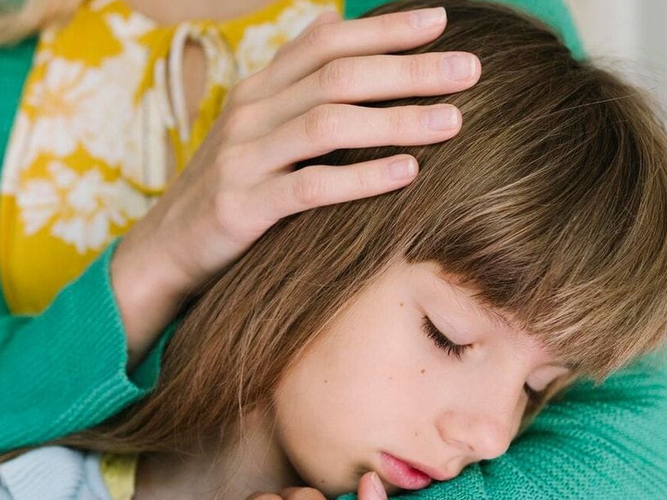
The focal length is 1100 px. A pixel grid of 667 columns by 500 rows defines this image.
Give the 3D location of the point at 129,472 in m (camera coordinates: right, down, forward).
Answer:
(-0.18, 0.20, 0.98)

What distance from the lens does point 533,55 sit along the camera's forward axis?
3.08ft

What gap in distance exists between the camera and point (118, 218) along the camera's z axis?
107 cm

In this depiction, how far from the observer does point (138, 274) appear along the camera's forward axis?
0.85m

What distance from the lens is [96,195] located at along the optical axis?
1.07 metres

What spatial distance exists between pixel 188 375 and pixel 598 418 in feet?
1.09

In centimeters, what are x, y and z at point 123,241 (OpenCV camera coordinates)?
(-17, -1, 88)

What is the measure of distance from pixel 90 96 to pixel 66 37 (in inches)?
3.4

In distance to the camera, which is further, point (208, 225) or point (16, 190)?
point (16, 190)

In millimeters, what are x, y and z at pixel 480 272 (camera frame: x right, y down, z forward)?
(114, 18, 866)

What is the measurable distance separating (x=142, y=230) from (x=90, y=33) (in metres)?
0.36

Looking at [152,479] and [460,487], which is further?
[152,479]

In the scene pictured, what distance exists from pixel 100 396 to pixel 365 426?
21 cm

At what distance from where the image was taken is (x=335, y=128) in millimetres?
757

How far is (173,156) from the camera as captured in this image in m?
1.08

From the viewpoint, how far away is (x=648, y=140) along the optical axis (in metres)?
0.96

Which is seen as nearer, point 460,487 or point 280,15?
point 460,487

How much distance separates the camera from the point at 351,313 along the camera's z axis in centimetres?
88

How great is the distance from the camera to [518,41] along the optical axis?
3.09ft

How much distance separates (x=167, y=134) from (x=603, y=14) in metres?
2.91

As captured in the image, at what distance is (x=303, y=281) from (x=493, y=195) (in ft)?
0.53
